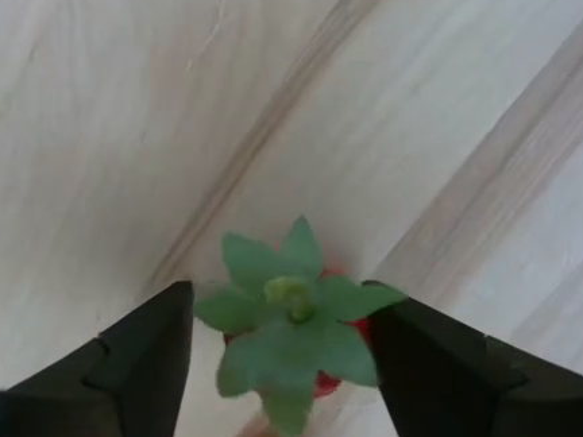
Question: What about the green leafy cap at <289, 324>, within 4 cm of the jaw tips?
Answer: yep

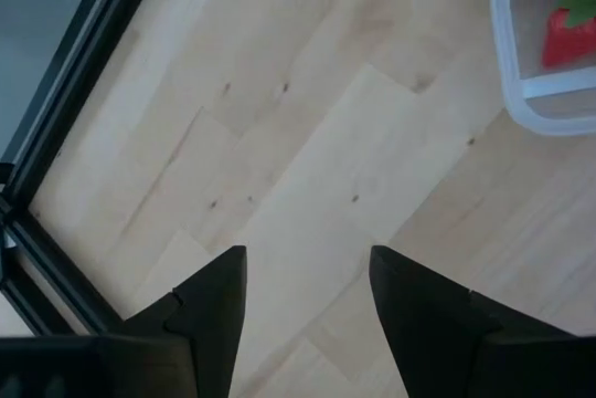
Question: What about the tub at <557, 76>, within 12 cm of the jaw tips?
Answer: nope

